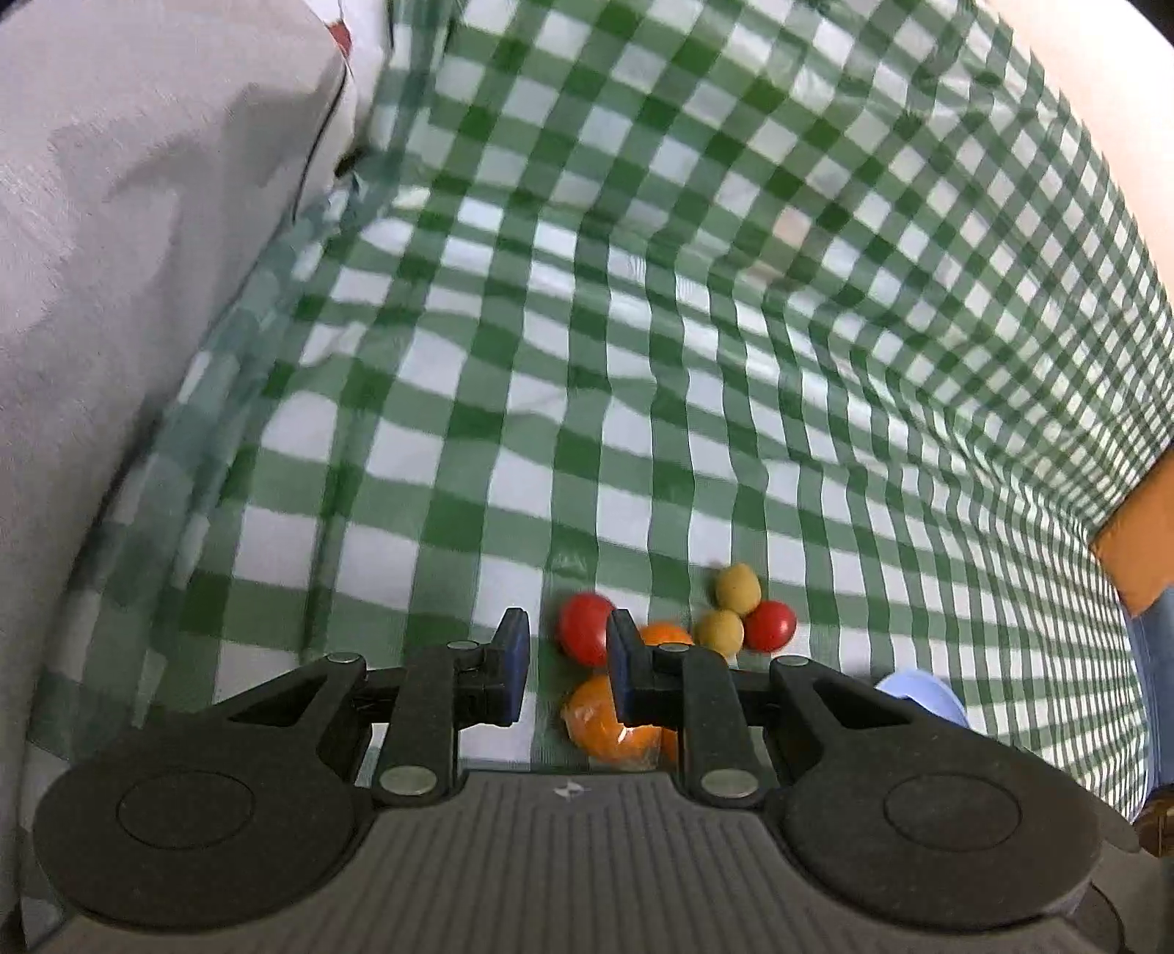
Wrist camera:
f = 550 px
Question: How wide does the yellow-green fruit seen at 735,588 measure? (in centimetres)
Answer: 2.6 cm.

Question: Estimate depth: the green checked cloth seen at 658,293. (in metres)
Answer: 0.418 m.

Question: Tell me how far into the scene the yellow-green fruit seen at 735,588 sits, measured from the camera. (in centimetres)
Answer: 29.1 cm.

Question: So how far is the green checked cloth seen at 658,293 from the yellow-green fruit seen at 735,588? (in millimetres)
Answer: 249 mm.

